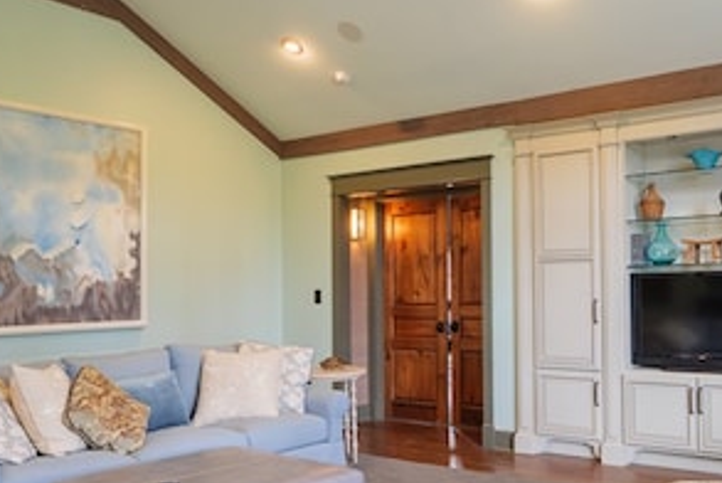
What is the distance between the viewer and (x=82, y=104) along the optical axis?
5.66 meters

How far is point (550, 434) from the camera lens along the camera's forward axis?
16.8ft

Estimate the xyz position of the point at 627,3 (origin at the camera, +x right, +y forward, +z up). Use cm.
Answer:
(160, 427, 142)

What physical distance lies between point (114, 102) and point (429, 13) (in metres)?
2.48

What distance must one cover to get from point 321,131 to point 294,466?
3.90 m

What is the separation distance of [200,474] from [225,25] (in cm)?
361

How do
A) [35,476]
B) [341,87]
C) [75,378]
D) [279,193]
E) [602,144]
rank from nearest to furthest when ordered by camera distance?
[35,476], [75,378], [602,144], [341,87], [279,193]

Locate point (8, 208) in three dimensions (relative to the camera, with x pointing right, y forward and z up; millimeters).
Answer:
(-2240, 5233, 199)

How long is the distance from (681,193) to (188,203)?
3.87m

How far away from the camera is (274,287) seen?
23.0 feet

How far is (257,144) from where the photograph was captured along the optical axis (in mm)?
6922

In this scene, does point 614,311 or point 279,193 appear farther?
point 279,193

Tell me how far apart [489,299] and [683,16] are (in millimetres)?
2407

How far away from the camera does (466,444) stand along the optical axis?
562cm

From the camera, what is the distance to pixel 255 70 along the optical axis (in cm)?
617

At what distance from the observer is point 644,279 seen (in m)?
4.86

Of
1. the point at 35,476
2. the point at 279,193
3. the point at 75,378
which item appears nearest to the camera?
the point at 35,476

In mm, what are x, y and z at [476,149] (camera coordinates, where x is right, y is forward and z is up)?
(924, 5673, 712)

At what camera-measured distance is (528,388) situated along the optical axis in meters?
5.25

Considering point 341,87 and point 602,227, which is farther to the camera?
point 341,87

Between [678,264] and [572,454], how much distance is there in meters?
1.55

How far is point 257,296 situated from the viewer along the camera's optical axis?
6832mm

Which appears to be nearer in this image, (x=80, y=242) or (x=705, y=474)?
(x=705, y=474)
